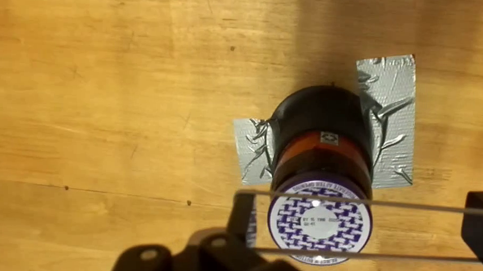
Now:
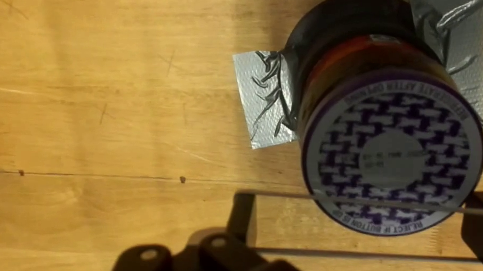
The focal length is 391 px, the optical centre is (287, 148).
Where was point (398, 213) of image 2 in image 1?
[323, 252]
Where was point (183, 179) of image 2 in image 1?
[189, 202]
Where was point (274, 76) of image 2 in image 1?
[262, 137]
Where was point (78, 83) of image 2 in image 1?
[117, 128]
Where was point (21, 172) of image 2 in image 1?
[66, 187]
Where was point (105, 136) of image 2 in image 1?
[133, 167]
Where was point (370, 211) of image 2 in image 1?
[307, 249]
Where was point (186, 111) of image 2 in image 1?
[196, 155]
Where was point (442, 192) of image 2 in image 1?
[348, 242]
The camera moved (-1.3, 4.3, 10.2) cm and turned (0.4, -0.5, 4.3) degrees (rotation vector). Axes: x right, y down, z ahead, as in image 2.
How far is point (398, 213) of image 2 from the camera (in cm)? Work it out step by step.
Match in image 1: (323, 252)
Lens distortion: small
Without the rotation = (323, 252) rotated by (-0.4, 0.5, -4.3) degrees = (334, 252)
Disparity in x = 334 − 398 = -64 px
Pixels from centre = 334 − 287 = 47 px
Depth = (focal length × move right − pixels from centre × move ahead) ÷ disparity = (391 × (-1.3) − 47 × 10.2) ÷ (-64) = (-508.3 − 479.4) ÷ (-64) = -987.7 ÷ (-64) = 15.4 cm
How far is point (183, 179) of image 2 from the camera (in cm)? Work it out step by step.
Match in image 1: (189, 202)
Lens distortion: small
Without the rotation = (189, 202) rotated by (-0.4, 0.5, -4.3) degrees = (197, 212)
Disparity in y = 212 − 179 = 33 px
Pixels from centre = 212 − 148 = 64 px
Depth = (focal length × move down − pixels from centre × move ahead) ÷ disparity = (391 × 4.3 − 64 × 10.2) ÷ 33 = (1681.3 − 652.8) ÷ 33 = 1028.5 ÷ 33 = 31.2 cm
